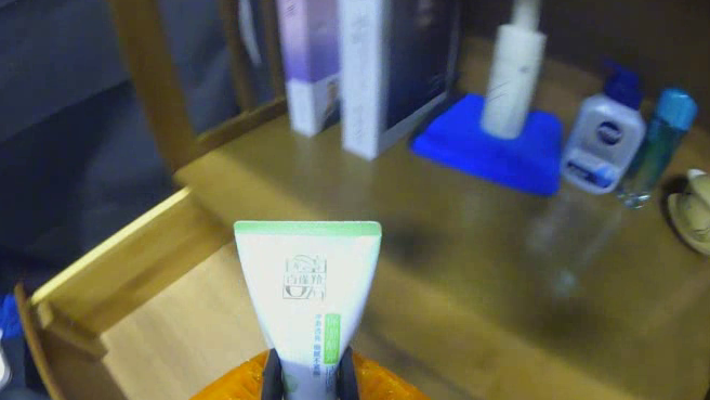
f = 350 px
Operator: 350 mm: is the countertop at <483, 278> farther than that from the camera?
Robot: no
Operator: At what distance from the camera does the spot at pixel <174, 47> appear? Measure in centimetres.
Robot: 69.2
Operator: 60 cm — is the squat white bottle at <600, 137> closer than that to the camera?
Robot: yes
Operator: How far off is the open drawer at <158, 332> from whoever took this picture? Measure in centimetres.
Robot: 30.4
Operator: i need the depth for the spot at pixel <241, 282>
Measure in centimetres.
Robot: 35.7
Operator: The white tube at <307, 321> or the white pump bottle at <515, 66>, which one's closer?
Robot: white tube
